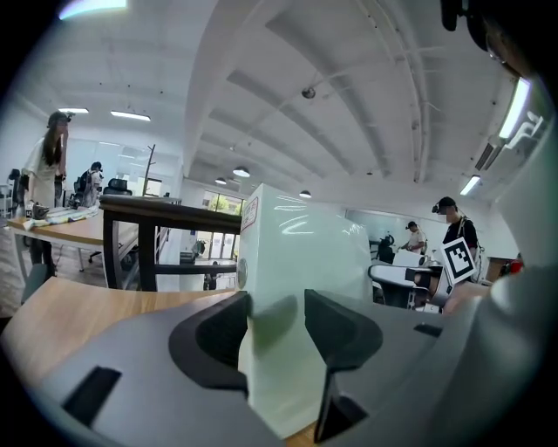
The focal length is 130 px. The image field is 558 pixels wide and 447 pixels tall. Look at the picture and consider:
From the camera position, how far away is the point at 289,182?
757.1cm

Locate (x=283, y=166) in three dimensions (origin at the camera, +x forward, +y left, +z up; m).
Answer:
(5.975, -0.284, 2.826)

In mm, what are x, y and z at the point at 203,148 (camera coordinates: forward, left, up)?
(4814, 3216, 3328)

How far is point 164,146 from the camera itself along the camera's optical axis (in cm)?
341.1

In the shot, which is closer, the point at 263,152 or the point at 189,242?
the point at 263,152

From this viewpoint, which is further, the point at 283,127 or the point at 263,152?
the point at 263,152

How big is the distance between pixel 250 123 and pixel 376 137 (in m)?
3.657

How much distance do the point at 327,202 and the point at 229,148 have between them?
16.773ft

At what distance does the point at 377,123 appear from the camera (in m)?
2.185

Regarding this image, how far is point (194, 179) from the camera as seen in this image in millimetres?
6067

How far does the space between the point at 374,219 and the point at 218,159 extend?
8248mm

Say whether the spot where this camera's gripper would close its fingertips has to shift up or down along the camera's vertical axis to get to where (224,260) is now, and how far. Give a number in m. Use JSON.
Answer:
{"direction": "down", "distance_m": 2.361}

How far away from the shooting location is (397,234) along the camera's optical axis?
15.762 feet

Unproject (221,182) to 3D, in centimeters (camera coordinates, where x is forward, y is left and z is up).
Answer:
(589.7, 268.5, 209.2)

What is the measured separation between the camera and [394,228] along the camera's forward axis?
16.162 feet

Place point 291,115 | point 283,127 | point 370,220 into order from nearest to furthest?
point 291,115, point 283,127, point 370,220

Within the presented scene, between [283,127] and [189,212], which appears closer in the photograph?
[189,212]

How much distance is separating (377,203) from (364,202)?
51.9 centimetres

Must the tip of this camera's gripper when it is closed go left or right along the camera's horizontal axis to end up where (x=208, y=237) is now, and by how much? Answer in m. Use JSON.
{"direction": "left", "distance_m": 4.311}

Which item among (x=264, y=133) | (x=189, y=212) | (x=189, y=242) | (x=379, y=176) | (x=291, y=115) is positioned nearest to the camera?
(x=189, y=212)

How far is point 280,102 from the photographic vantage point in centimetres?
248.2

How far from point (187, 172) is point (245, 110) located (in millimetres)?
4115

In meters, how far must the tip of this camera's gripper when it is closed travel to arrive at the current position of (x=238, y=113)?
4.515

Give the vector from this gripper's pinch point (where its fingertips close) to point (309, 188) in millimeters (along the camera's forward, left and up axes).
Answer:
(6959, -1776, 2132)

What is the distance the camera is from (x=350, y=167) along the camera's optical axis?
190.29 inches

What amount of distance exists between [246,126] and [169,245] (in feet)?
13.356

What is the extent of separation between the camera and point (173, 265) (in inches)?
16.96
